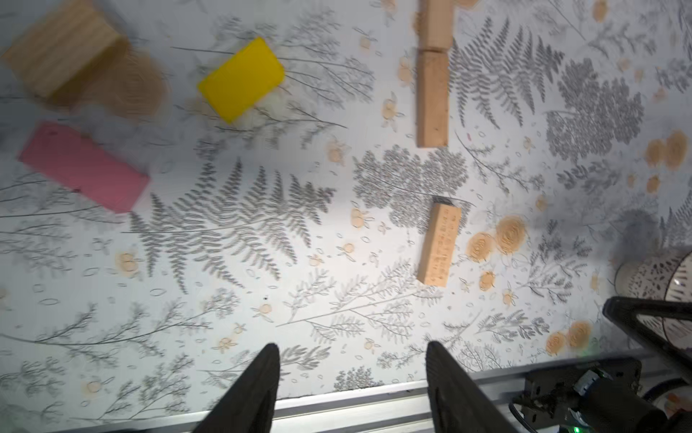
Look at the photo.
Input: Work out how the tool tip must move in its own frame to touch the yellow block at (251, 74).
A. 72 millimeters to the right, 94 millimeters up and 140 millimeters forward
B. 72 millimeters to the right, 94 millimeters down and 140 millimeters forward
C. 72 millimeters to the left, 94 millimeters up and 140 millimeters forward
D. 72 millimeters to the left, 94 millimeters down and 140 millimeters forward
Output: C. 72 millimeters to the left, 94 millimeters up and 140 millimeters forward
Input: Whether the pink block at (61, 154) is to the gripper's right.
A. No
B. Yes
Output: A. No
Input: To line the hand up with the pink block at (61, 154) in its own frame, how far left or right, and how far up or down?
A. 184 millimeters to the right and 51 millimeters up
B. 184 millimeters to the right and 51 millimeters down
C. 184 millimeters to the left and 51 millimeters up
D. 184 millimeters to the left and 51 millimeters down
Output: C. 184 millimeters to the left and 51 millimeters up
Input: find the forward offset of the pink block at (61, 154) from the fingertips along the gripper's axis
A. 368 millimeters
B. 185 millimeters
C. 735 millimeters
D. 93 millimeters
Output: D. 93 millimeters
